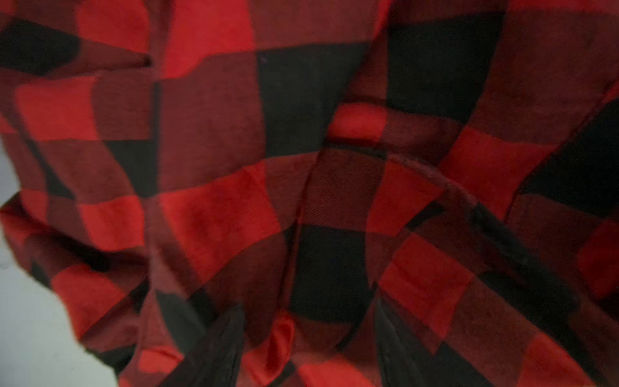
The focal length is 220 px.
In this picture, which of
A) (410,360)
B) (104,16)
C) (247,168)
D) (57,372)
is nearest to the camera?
(410,360)

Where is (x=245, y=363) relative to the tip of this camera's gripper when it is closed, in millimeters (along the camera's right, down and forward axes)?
(-26, 23, 3)

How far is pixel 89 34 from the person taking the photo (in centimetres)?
12.5

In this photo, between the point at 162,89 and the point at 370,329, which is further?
the point at 370,329

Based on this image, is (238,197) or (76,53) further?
(76,53)

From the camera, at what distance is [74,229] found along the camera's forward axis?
0.14 m

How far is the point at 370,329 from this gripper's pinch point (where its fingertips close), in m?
0.04

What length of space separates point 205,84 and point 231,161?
1.04 inches

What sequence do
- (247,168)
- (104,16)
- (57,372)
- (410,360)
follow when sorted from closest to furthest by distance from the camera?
(410,360) < (247,168) < (104,16) < (57,372)

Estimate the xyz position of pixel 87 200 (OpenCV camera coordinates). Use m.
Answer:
(-0.130, 0.007, 0.128)

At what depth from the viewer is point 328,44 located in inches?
2.90

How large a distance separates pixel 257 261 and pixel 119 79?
110 mm

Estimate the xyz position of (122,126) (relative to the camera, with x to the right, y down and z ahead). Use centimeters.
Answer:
(-9.3, -3.0, 11.0)

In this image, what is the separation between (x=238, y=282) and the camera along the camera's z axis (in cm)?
9.5

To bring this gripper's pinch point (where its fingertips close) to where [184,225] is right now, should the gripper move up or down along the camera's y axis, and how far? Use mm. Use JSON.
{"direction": "up", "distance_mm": 37}

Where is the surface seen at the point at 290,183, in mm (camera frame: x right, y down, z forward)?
(-7, -2, 99)

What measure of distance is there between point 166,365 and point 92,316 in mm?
69

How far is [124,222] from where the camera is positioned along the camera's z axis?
5.30 inches

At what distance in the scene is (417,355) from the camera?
6.3cm

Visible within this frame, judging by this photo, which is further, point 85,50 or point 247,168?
point 85,50

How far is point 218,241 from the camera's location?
8.9cm

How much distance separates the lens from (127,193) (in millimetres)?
127

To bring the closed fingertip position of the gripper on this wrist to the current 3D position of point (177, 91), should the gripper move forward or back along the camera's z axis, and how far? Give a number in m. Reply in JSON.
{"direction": "back", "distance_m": 0.017}

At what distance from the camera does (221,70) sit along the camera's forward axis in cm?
7.4

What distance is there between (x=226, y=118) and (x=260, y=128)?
12 mm

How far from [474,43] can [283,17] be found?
7.5 cm
